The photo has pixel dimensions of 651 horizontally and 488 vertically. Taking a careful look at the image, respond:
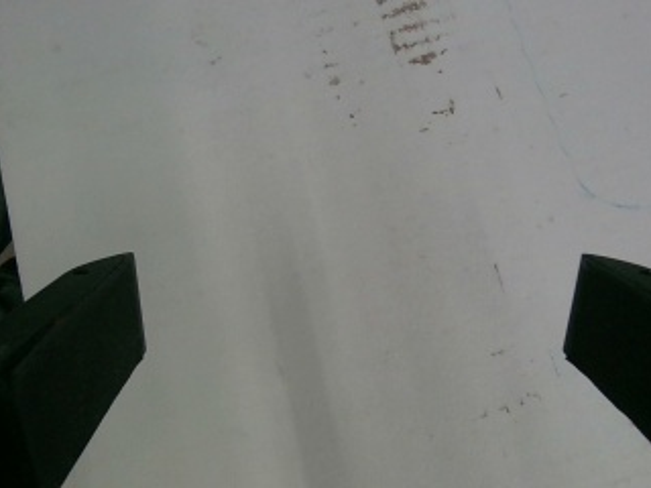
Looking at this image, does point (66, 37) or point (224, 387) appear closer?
point (224, 387)

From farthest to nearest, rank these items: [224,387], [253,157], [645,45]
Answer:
[645,45], [253,157], [224,387]

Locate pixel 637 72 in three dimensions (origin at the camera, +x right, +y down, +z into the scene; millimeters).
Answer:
(186, -103, 267)

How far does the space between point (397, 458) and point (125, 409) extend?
13.4 centimetres

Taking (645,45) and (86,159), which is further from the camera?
(645,45)

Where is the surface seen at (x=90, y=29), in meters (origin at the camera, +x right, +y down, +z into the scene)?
(-0.131, -0.120, 0.241)

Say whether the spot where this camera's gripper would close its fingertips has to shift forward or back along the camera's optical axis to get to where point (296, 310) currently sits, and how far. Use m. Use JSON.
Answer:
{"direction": "forward", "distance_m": 0.112}

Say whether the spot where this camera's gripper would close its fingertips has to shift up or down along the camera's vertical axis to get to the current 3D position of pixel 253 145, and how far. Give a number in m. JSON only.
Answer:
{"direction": "up", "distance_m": 0.060}

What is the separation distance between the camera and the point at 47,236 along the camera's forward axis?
220 millimetres

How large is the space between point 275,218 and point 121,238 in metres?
0.080

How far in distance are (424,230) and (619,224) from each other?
111mm

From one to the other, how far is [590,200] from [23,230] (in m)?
0.304

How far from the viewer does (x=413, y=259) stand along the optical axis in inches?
9.24

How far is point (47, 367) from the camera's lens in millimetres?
61

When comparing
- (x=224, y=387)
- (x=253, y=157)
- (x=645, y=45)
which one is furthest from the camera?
(x=645, y=45)

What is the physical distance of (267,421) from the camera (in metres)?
0.214

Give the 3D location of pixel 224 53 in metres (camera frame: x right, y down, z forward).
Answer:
(-0.057, -0.107, 0.246)

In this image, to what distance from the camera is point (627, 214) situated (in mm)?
250

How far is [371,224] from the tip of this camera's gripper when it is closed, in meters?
0.126

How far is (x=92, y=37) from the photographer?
24.1cm

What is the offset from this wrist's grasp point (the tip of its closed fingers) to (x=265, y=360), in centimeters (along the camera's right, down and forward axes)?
(-3.5, 5.2, 10.6)

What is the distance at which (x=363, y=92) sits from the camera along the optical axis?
24.9cm

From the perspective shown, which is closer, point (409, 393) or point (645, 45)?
point (409, 393)

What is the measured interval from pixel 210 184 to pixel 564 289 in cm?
19.7

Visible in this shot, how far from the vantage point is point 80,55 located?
238mm

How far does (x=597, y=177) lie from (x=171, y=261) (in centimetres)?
23.8

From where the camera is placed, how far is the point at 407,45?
0.843 feet
